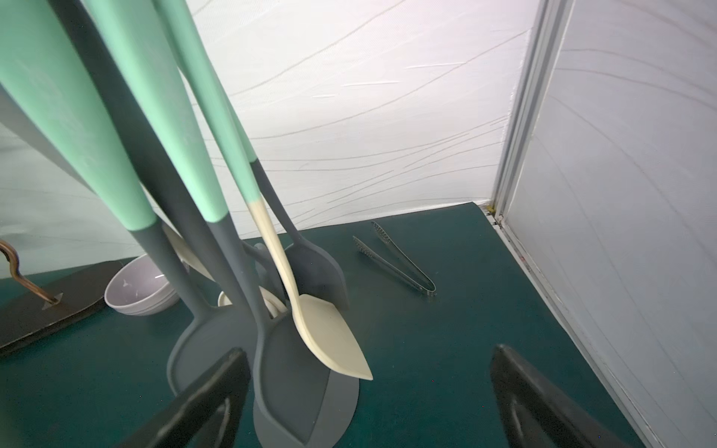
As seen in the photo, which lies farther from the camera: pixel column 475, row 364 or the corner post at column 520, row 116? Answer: the corner post at column 520, row 116
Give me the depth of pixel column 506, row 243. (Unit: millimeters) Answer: about 500mm
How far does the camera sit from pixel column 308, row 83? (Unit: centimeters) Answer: about 40.4cm
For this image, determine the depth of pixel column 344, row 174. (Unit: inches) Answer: about 20.2in
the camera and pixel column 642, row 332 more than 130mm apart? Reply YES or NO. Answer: YES
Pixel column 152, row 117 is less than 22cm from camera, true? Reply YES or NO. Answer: YES
